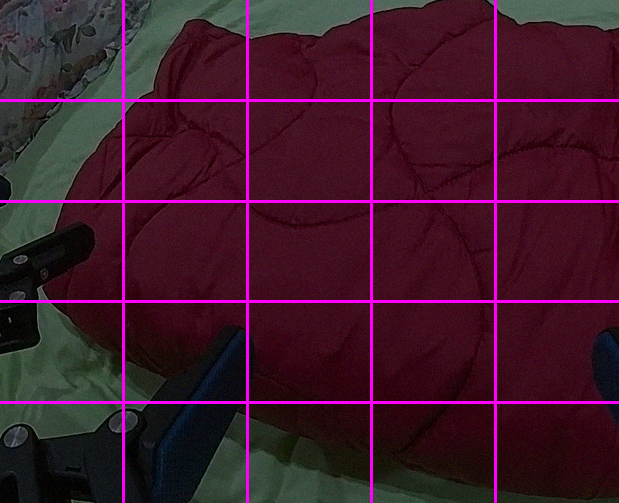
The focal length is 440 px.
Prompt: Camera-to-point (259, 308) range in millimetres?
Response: 197 millimetres

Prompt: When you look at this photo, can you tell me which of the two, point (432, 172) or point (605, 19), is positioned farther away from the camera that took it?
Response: Point (605, 19)

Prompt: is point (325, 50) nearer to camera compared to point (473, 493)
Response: No

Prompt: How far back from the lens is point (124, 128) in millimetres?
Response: 334 millimetres

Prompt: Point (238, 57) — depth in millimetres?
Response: 340 millimetres

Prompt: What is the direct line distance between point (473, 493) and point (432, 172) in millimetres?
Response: 172 millimetres

